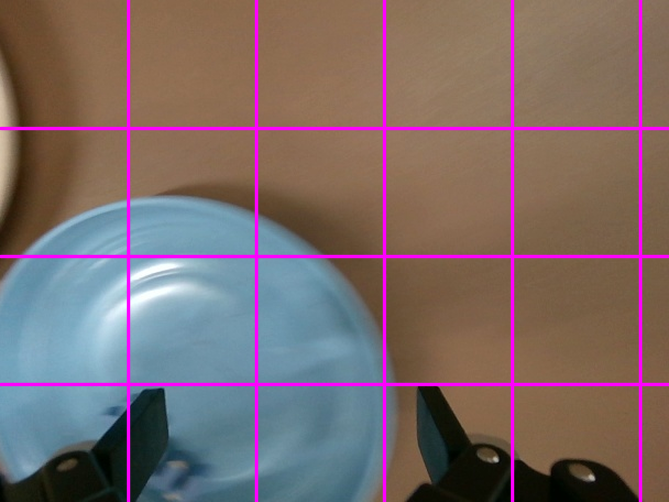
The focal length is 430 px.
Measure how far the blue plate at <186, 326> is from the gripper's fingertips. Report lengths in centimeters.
7.7
